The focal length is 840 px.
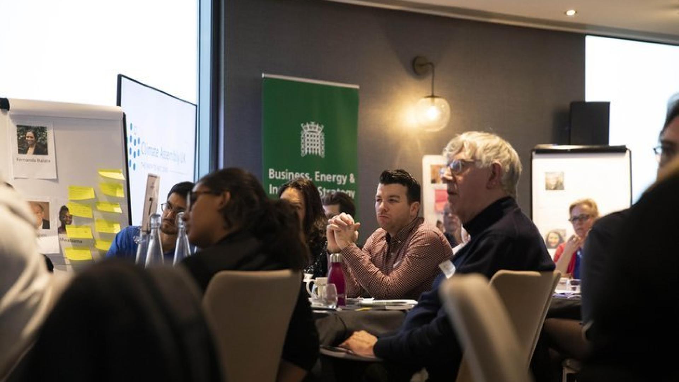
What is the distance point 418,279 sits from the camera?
3902mm

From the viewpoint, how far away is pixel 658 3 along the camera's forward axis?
7.85 meters

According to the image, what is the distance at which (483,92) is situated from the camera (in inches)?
332

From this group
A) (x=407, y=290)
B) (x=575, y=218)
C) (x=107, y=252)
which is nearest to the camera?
(x=407, y=290)

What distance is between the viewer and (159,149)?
21.1 feet

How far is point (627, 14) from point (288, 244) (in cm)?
674

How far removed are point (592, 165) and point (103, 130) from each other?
4.82 metres

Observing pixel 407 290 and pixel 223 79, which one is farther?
pixel 223 79

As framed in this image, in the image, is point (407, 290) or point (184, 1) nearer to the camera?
point (407, 290)

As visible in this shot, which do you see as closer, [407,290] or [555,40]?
[407,290]

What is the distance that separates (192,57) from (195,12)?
15.6 inches

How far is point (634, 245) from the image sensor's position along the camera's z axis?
117cm

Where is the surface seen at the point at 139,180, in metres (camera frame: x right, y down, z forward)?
(-1.47, -0.07, 6.19)

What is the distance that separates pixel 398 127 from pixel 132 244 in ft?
12.7

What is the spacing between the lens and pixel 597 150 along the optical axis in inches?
318

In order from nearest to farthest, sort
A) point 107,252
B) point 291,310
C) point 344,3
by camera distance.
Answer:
1. point 291,310
2. point 107,252
3. point 344,3

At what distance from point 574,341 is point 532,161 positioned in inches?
169

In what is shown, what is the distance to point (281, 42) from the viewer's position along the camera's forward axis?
740 centimetres

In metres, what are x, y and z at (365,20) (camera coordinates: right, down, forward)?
(0.24, -1.61, 7.89)

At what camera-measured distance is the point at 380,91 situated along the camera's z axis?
793cm

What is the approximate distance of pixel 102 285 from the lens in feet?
2.63

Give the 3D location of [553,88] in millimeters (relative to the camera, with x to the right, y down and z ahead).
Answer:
(2239, -1067, 8758)

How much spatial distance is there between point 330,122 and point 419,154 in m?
1.13
